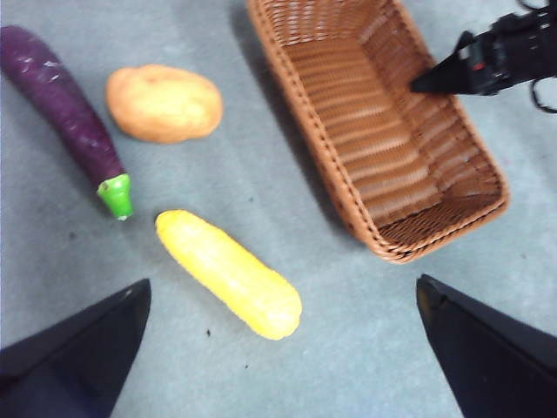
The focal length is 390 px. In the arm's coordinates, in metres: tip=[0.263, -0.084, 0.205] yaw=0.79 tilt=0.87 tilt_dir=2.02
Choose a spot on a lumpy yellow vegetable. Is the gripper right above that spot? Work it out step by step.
Lumpy yellow vegetable: at (254, 291)
Spot straight below the gripper: (190, 351)
Offset right in the picture: about 0.035 m
Offset up in the picture: about 0.039 m
Picture right, in the arm's axes = (cos(yaw), sin(yaw)) = (cos(0.79), sin(0.79)) = (0.704, 0.710)
Picture up, in the arm's axes = (-sin(yaw), cos(yaw)) = (-0.710, 0.704)
Move = offset right * picture right + offset up * picture up = 0.035 * (0.704, 0.710) + 0.039 * (-0.710, 0.704) = (-0.003, 0.052) m
Goal = tip + move = (0.263, -0.084) + (-0.003, 0.052) = (0.260, -0.032) m
Length of the move = sqrt((-0.003)^2 + 0.052^2) = 0.052 m
Lined up (within 0.02 m)? 0.052 >= 0.02, so no
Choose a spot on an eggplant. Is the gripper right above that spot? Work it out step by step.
Eggplant: at (30, 64)
Spot straight below the gripper: (190, 351)
Offset right in the picture: about -0.143 m
Offset up in the picture: about 0.189 m
Picture right, in the arm's axes = (cos(yaw), sin(yaw)) = (cos(0.79), sin(0.79)) = (0.704, 0.710)
Picture up, in the arm's axes = (-sin(yaw), cos(yaw)) = (-0.710, 0.704)
Move = offset right * picture right + offset up * picture up = -0.143 * (0.704, 0.710) + 0.189 * (-0.710, 0.704) = (-0.235, 0.032) m
Goal = tip + move = (0.263, -0.084) + (-0.235, 0.032) = (0.028, -0.052) m
Length of the move = sqrt((-0.235)^2 + 0.032^2) = 0.237 m
Lined up (within 0.02 m)? 0.237 >= 0.02, so no
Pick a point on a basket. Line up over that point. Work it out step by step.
Basket: at (409, 171)
Spot straight below the gripper: (190, 351)
Offset right in the picture: about 0.225 m
Offset up in the picture: about 0.202 m
Picture right, in the arm's axes = (cos(yaw), sin(yaw)) = (cos(0.79), sin(0.79)) = (0.704, 0.710)
Picture up, in the arm's axes = (-sin(yaw), cos(yaw)) = (-0.710, 0.704)
Move = offset right * picture right + offset up * picture up = 0.225 * (0.704, 0.710) + 0.202 * (-0.710, 0.704) = (0.015, 0.302) m
Goal = tip + move = (0.263, -0.084) + (0.015, 0.302) = (0.278, 0.218) m
Length of the move = sqrt(0.015^2 + 0.302^2) = 0.302 m
Lined up before the move (within 0.02 m)? 0.302 >= 0.02, so no
